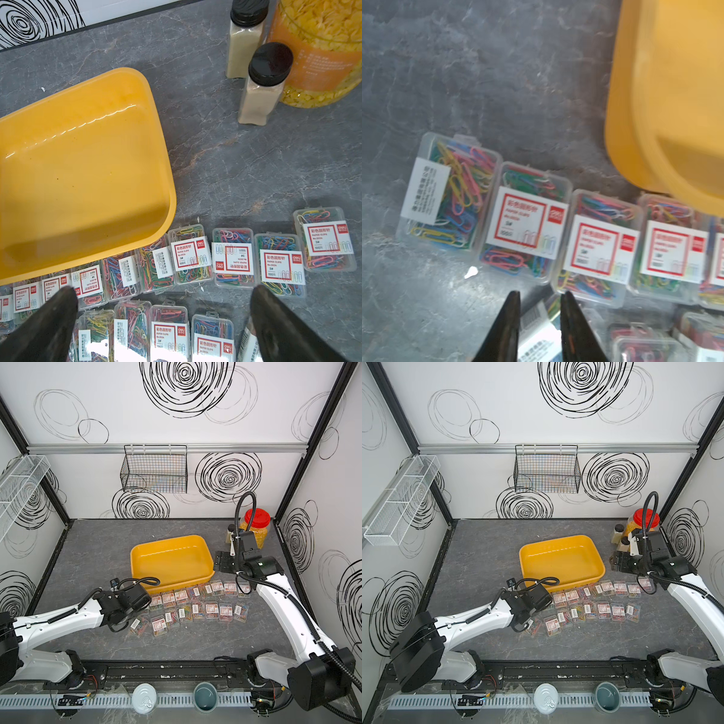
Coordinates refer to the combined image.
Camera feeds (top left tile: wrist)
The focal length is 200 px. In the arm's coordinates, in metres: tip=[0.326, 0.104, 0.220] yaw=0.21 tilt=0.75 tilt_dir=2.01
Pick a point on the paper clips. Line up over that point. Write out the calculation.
Paper clips: at (234, 257)
Where the gripper would land: (194, 259)
Gap right in the picture ~ 0.052 m
Gap up in the picture ~ 0.005 m
Picture right, in the arm's axes = (cos(yaw), sin(yaw)) = (cos(0.21), sin(0.21)) = (0.978, 0.208)
Picture up, in the arm's axes = (-sin(yaw), cos(yaw)) = (-0.208, 0.978)
Move = gap right * picture right + gap up * picture up = 0.052 * (0.978, 0.208) + 0.005 * (-0.208, 0.978) = (0.050, 0.016) m
New position = tip + move = (0.326, 0.104) + (0.050, 0.016) = (0.376, 0.120) m
Length of the move = sqrt(0.050**2 + 0.016**2) = 0.052 m
Lined up to begin with (within 0.02 m)? 0.052 >= 0.02, so no
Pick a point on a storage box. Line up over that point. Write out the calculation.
Storage box: at (65, 175)
Where the gripper would land: (194, 259)
Gap right in the picture ~ -0.229 m
Gap up in the picture ~ 0.128 m
Picture right, in the arm's axes = (cos(yaw), sin(yaw)) = (cos(0.21), sin(0.21)) = (0.978, 0.208)
Picture up, in the arm's axes = (-sin(yaw), cos(yaw)) = (-0.208, 0.978)
Move = gap right * picture right + gap up * picture up = -0.229 * (0.978, 0.208) + 0.128 * (-0.208, 0.978) = (-0.251, 0.078) m
New position = tip + move = (0.326, 0.104) + (-0.251, 0.078) = (0.075, 0.182) m
Length of the move = sqrt((-0.251)**2 + 0.078**2) = 0.263 m
Lined up to begin with (within 0.02 m)? 0.263 >= 0.02, so no
